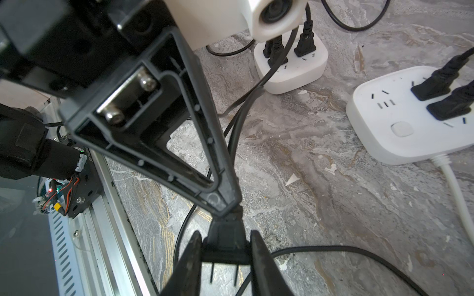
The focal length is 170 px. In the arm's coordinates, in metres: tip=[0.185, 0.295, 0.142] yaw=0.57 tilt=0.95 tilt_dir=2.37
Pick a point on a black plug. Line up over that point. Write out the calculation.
Black plug: pixel (225, 238)
Spot straight below the gripper: (228, 240)
Error right in the image ≈ 0.001 m
Error up in the image ≈ 0.001 m
Image right, in the arm's axes = (cos(yaw), sin(yaw)) = (cos(0.57), sin(0.57)) = (0.842, 0.540)
Image up, in the arm's axes = (-sin(yaw), cos(yaw)) = (-0.540, 0.842)
Move = error right * image right + error up * image up = 0.001 * (0.842, 0.540) + 0.001 * (-0.540, 0.842) = (0.000, 0.001) m
New position = tip + move = (0.185, 0.295) + (0.000, 0.001) = (0.185, 0.296) m
Distance to move = sqrt(0.000^2 + 0.001^2) = 0.001 m
Lined up already (within 0.02 m)? 0.001 < 0.02, so yes
